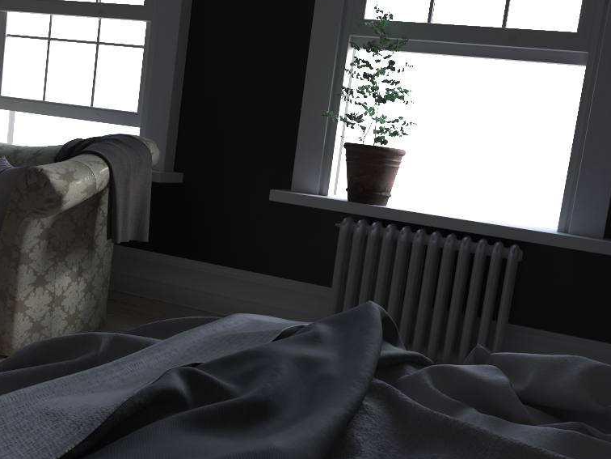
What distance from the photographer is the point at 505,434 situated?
1.37m

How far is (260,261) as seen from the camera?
4.78 meters

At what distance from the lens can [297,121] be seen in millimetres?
4636

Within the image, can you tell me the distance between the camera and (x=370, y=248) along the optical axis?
412 cm

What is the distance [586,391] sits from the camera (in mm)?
1463

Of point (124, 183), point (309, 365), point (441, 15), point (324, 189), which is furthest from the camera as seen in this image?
point (324, 189)

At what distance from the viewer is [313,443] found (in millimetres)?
1112

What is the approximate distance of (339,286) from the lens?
13.9 ft

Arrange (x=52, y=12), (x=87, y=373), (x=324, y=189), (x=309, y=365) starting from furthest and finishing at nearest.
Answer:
1. (x=52, y=12)
2. (x=324, y=189)
3. (x=309, y=365)
4. (x=87, y=373)

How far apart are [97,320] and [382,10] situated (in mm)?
2403

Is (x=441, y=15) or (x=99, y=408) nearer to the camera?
(x=99, y=408)

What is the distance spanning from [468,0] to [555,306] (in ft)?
6.00

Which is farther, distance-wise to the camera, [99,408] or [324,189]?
[324,189]

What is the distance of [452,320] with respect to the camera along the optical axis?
3.98 m

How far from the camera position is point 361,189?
4.21 m

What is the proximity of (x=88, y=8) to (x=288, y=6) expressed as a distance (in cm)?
146

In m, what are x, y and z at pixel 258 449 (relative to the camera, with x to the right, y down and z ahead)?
(-0.07, 0.31, 1.02)

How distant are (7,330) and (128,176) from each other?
0.95 meters

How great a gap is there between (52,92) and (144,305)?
175 centimetres

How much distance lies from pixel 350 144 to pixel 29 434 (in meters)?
3.32

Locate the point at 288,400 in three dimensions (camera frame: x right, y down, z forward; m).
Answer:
(-0.03, 0.32, 1.32)

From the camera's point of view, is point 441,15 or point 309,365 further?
point 441,15

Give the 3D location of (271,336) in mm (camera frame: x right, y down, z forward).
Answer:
(-83, 258, 1729)
